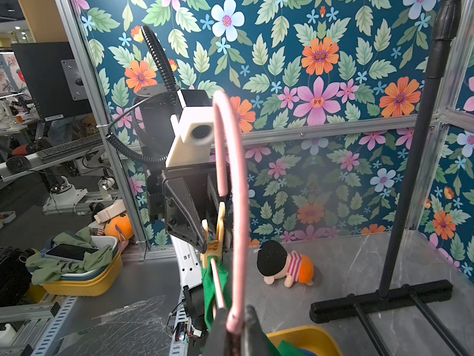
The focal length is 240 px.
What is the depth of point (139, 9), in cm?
62.4
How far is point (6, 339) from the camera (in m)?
0.695
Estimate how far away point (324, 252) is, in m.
0.861
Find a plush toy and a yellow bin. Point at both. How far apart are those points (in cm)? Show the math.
Plush toy: at (280, 264), depth: about 74.2 cm
Yellow bin: at (85, 288), depth: about 75.7 cm
Offset in the image plane: about 61.8 cm
Depth offset = 75.7 - 74.2 = 1.5 cm
Total distance = sqrt(offset in the image plane^2 + depth offset^2) = sqrt(61.8^2 + 1.5^2) = 61.8 cm
